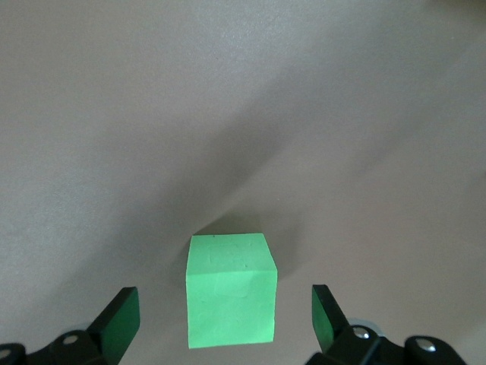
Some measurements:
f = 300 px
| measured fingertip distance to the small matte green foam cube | 3 centimetres |
